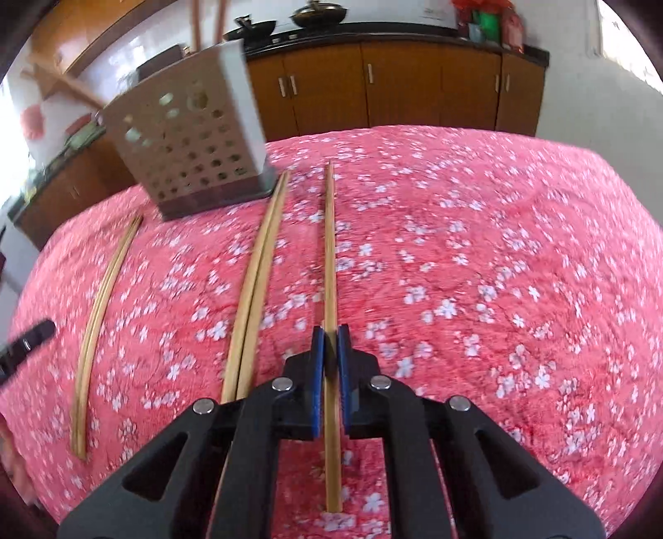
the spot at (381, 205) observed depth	192 mm.
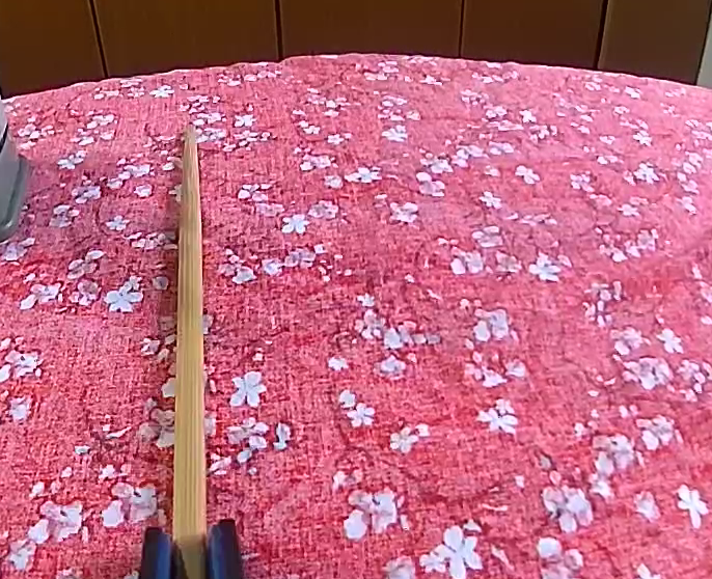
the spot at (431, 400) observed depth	157 mm.
